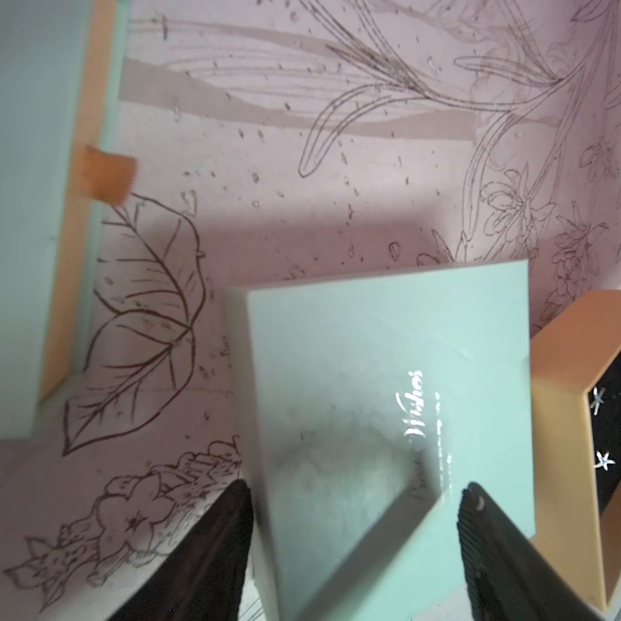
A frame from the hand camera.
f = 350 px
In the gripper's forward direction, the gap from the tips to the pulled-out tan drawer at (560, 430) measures 2.9 centimetres.
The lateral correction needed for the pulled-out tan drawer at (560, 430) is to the right.
